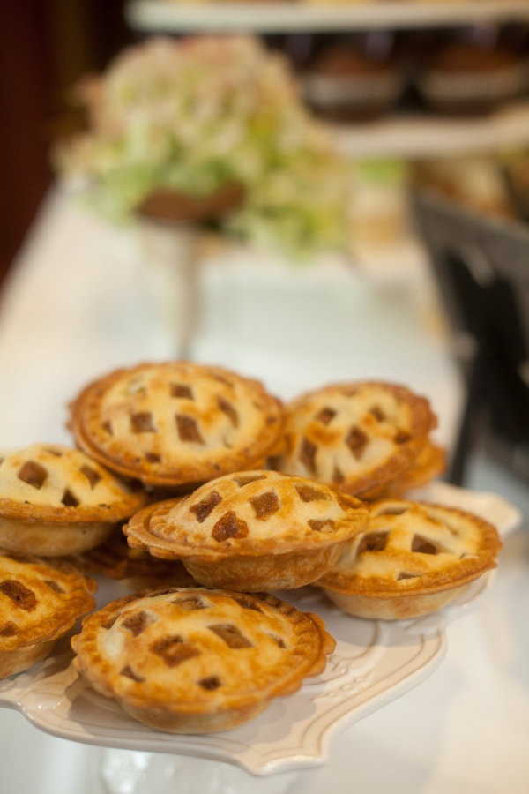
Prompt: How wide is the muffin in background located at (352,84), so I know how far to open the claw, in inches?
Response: 2.9 in

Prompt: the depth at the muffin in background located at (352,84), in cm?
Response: 95.7 cm

